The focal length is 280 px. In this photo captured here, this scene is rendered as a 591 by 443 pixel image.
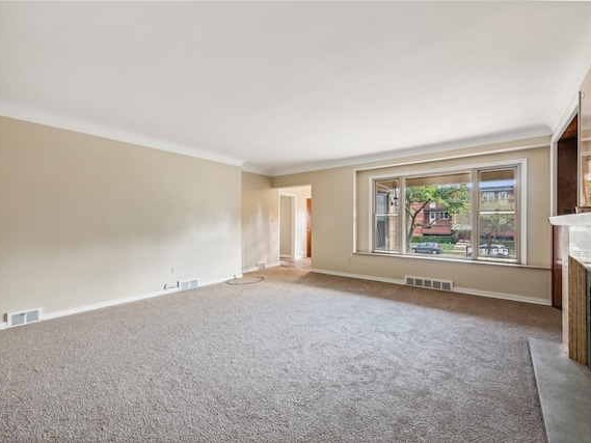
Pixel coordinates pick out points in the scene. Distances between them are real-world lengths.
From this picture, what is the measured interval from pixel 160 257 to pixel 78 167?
169cm

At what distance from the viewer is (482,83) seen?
2642mm

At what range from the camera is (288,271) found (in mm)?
6616

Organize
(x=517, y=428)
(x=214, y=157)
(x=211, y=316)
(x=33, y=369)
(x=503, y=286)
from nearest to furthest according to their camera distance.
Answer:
1. (x=517, y=428)
2. (x=33, y=369)
3. (x=211, y=316)
4. (x=503, y=286)
5. (x=214, y=157)

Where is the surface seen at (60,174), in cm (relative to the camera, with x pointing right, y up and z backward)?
(-295, 59, -354)

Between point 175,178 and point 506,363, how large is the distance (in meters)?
4.86

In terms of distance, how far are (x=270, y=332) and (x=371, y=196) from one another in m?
3.74

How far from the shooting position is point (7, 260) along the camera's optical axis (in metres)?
3.13

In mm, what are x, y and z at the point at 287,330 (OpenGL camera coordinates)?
(-92, -1193, -3104)

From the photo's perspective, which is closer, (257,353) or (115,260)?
(257,353)

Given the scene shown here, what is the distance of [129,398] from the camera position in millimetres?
1894

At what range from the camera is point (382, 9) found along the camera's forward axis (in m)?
1.72

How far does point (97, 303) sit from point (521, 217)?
20.3 ft

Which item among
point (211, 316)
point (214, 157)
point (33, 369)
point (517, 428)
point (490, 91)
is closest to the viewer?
point (517, 428)

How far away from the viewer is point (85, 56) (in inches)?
86.4

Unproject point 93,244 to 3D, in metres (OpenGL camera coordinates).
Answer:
(-2.73, -0.31, -3.82)

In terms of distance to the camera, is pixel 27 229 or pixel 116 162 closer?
pixel 27 229

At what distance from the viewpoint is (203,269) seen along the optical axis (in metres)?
5.19

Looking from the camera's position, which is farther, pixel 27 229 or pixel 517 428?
pixel 27 229

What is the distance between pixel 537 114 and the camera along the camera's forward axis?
3.45 m

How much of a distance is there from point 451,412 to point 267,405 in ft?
3.80

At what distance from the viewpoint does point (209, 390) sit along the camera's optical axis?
1998mm

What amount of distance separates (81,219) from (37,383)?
2239 millimetres
